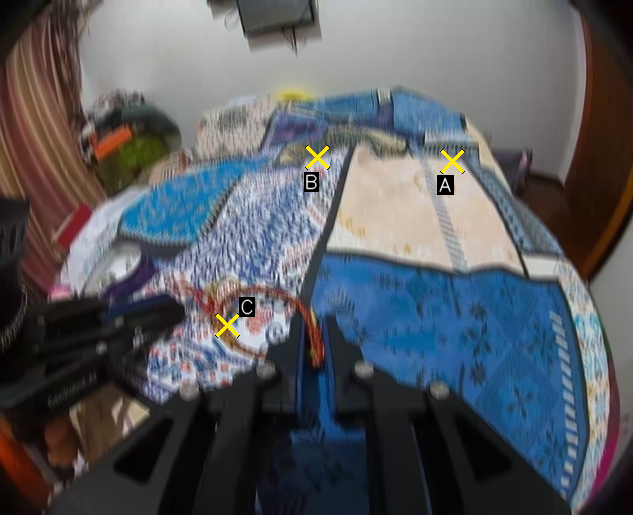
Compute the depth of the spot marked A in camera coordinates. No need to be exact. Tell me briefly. Maybe 0.29 m.
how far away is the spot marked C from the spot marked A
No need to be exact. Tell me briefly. 0.35 m or so.
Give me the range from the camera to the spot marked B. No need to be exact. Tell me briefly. 0.39 m or so.
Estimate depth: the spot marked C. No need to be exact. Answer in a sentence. The depth is 0.14 m.
